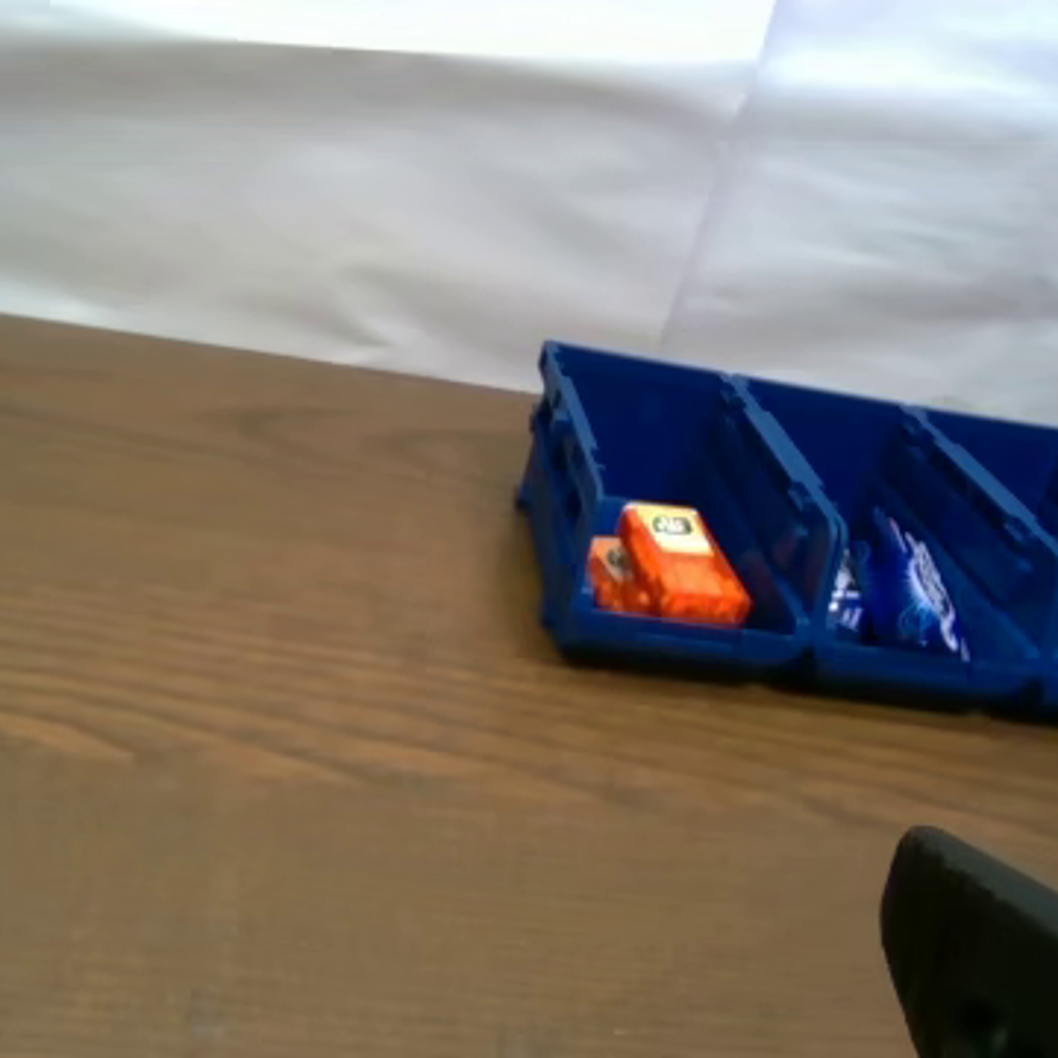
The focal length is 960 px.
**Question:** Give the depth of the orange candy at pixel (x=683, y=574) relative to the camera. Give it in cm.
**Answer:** 38.3 centimetres, roughly.

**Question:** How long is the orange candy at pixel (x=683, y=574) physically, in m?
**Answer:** I'd say 0.060 metres.

